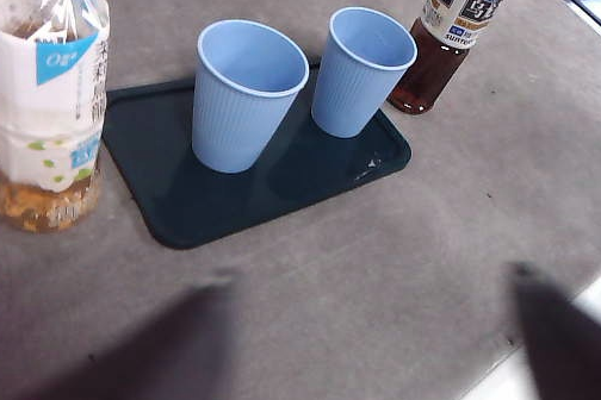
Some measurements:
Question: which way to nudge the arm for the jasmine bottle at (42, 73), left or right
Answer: left

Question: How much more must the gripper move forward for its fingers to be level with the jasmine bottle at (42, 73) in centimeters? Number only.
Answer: 16.3

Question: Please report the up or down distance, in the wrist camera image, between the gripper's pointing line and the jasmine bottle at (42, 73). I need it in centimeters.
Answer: up by 1.2

